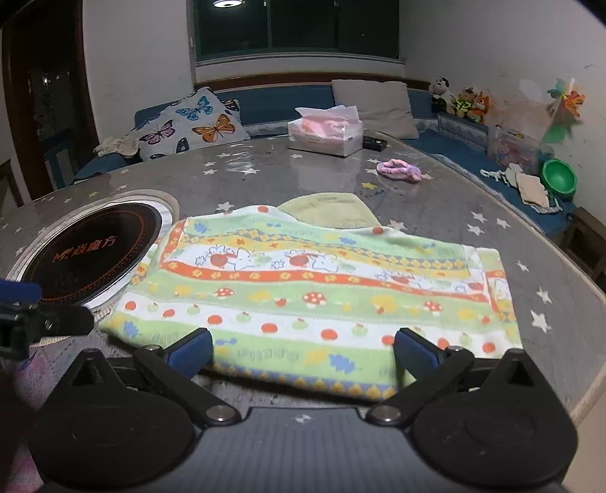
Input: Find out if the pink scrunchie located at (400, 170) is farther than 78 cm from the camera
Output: no
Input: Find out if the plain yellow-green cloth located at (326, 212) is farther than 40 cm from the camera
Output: no
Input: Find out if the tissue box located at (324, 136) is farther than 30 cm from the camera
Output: yes
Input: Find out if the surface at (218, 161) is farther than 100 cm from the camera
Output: no
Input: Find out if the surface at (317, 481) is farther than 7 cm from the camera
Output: no
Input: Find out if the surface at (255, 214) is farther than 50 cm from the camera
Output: no
